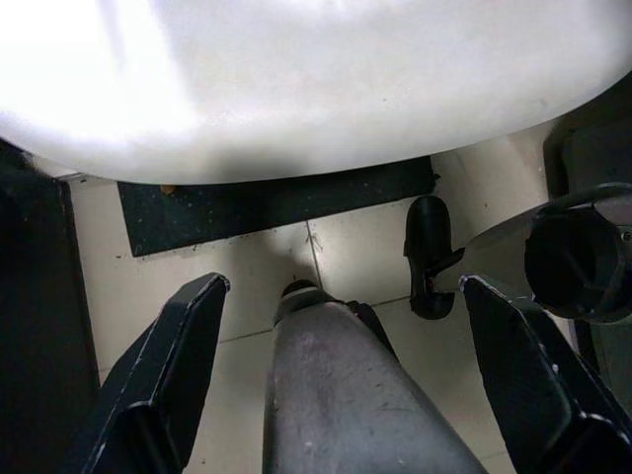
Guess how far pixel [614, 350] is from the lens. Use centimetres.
60.8 centimetres.
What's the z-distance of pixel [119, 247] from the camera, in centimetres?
64.1 centimetres.
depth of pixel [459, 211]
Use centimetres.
65.9 centimetres.
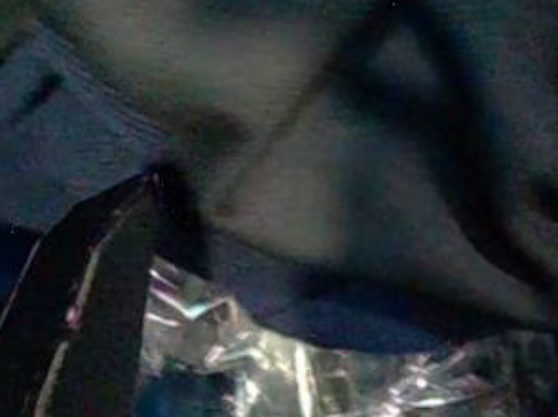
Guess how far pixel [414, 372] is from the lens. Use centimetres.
15.3 centimetres.
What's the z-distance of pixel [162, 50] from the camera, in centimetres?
9.2 centimetres.
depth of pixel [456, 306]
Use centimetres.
11.9 centimetres.
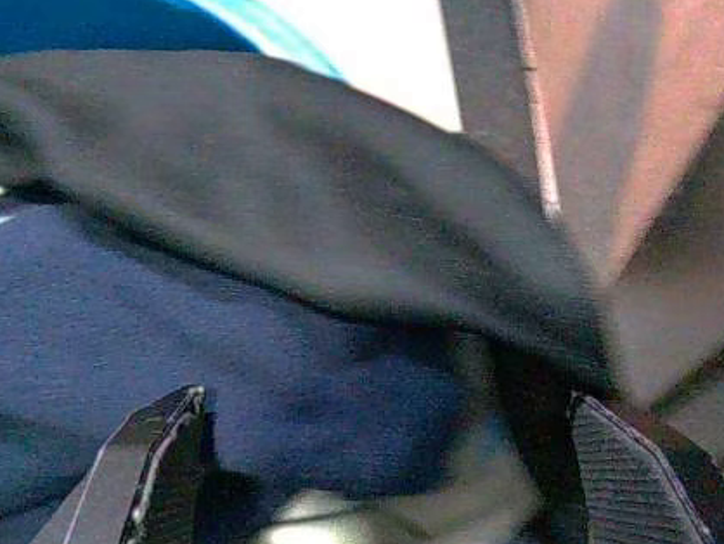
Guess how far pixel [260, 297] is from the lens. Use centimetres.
12.3 centimetres.
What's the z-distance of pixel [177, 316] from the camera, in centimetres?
12.5 centimetres.
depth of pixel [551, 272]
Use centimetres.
11.0 centimetres.
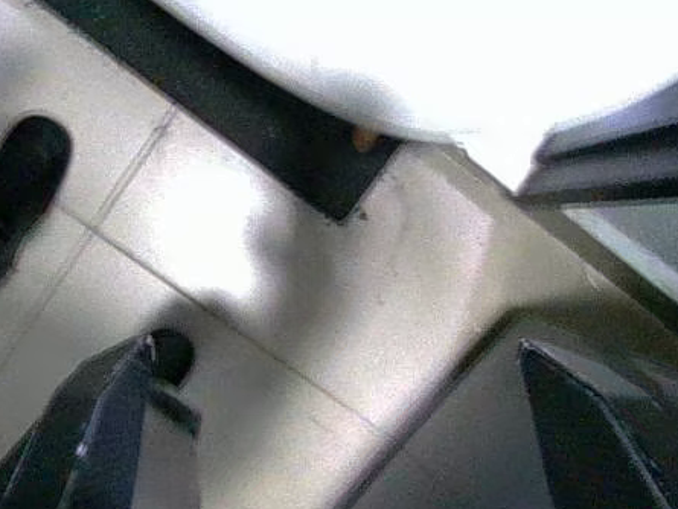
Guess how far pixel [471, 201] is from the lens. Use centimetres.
68.2 centimetres.
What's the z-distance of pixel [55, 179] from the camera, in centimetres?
59.6 centimetres.
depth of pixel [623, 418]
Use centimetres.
8.4 centimetres.
